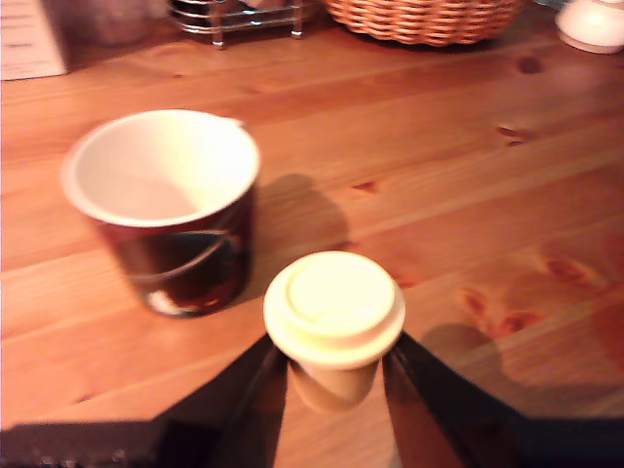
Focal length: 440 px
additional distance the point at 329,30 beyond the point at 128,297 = 25 centimetres
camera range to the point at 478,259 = 28 centimetres
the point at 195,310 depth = 23 centimetres
